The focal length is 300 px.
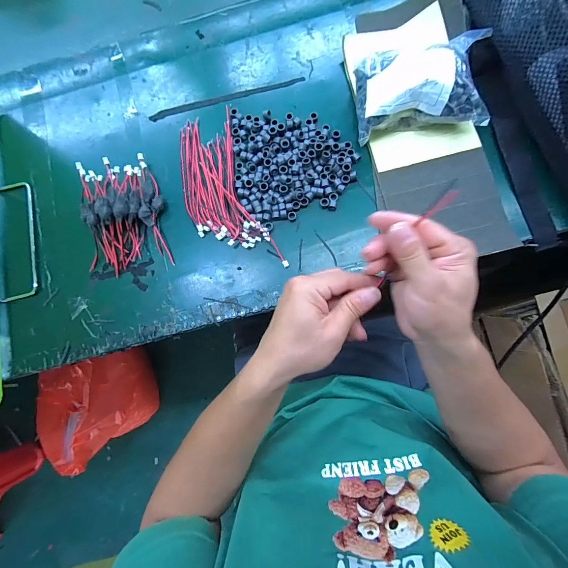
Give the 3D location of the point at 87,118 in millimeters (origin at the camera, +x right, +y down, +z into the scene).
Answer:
(-253, -214, 393)

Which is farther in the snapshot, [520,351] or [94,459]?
[94,459]

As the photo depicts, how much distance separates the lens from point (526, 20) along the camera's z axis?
30.5cm

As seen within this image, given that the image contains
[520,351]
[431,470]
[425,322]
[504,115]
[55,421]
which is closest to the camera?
[425,322]

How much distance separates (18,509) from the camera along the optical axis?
3.229 ft

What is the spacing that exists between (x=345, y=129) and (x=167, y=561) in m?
0.45

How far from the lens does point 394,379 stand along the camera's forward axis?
17.07 inches

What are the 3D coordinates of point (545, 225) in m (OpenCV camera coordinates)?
(0.287, -0.064, 0.334)

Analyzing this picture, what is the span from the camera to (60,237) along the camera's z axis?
1.223 feet

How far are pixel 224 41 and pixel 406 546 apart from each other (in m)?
0.56

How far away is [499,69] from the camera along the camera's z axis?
13.03 inches

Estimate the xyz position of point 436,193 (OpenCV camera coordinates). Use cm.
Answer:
(17.1, -10.1, 34.2)

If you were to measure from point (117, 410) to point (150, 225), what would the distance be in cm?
71.1

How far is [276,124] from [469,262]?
263mm

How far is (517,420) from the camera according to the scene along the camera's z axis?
28.7 cm

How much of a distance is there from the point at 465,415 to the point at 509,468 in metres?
0.08

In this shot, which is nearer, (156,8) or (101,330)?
(101,330)

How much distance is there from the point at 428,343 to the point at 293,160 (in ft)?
0.80

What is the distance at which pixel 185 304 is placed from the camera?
0.36 metres

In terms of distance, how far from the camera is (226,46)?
0.39 m

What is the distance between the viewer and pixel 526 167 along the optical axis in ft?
1.11

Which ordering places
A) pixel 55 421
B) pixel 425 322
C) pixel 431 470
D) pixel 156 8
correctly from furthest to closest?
pixel 55 421, pixel 156 8, pixel 431 470, pixel 425 322
